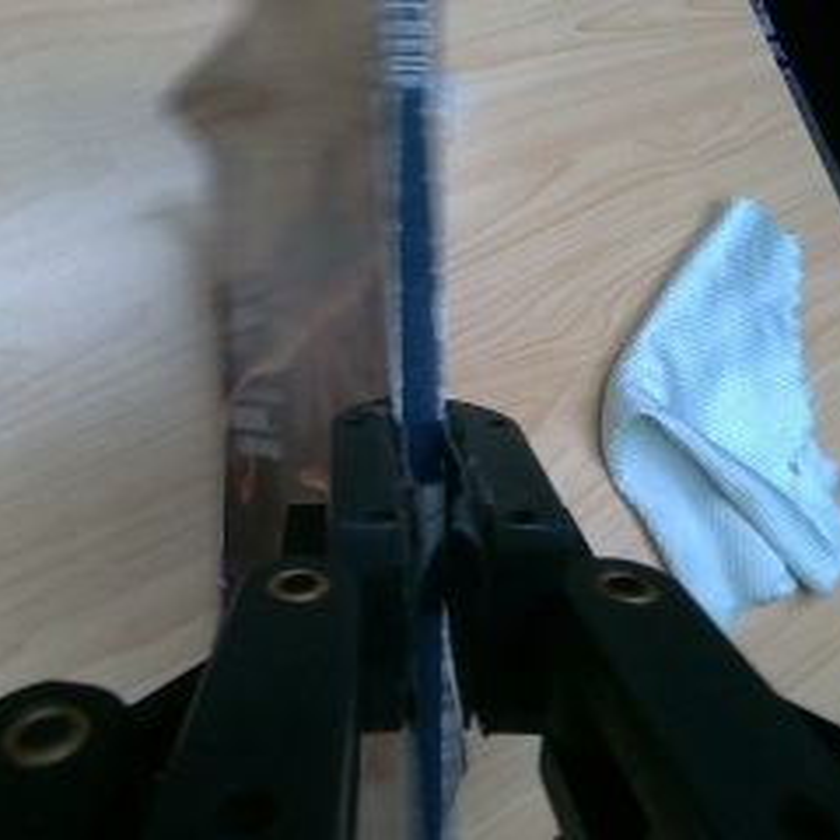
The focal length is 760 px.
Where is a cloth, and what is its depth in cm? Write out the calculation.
Pixel: (726, 477)
Opposite edges: (686, 259), (748, 607)
Span in pixels = sqrt((748 - 686)^2 + (607 - 259)^2) = 353 px
Real span: about 16.6 cm
Distance = focal length * real span / span in pixels = 760 * 16.6 / 353 = 35.7 cm
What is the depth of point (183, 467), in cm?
28.2
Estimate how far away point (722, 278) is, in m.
0.369
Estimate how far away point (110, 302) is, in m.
0.283
